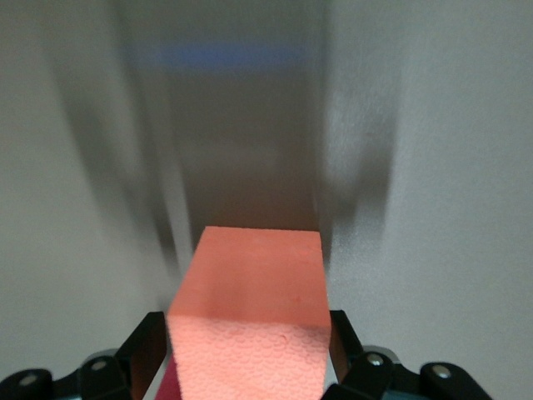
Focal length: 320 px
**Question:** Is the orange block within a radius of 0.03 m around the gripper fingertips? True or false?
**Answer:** False.

